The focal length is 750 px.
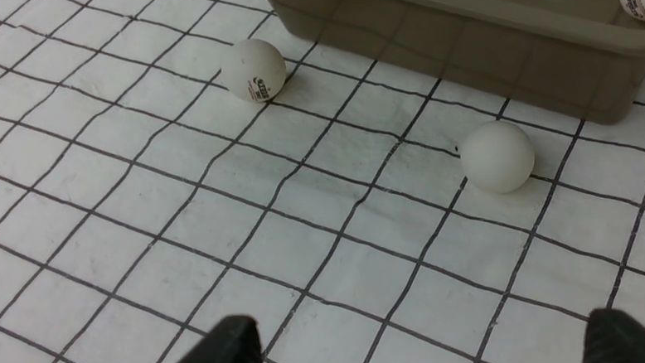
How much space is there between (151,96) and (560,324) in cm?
30.6

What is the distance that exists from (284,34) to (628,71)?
248 mm

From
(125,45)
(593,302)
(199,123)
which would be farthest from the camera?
(125,45)

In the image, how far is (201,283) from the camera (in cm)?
40.7

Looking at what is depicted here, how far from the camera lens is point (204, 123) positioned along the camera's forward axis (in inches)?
19.25

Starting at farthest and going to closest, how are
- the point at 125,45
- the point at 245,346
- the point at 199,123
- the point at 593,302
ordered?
the point at 125,45
the point at 199,123
the point at 593,302
the point at 245,346

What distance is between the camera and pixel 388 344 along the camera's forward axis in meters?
0.362

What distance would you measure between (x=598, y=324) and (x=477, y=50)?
0.339 meters

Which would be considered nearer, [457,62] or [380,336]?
[380,336]

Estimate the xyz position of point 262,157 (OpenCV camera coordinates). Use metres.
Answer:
(-0.036, -0.015, 0.461)

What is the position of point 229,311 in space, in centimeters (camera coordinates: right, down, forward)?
(-4.7, 6.6, 39.3)

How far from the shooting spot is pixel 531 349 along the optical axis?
1.135 ft

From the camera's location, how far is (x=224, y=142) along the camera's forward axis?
47.4 cm

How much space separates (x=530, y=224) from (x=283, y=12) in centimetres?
22.6

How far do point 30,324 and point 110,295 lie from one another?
0.042 m

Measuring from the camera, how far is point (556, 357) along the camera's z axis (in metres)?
0.341

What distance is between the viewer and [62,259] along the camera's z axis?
436 mm

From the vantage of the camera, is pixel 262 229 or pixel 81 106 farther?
pixel 81 106

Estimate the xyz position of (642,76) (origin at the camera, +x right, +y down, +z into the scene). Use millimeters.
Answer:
(169, -56, 385)

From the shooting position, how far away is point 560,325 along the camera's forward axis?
0.352 metres

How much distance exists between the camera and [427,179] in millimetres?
427

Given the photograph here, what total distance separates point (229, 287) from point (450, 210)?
12.5 cm

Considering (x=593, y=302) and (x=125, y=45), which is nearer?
(x=593, y=302)
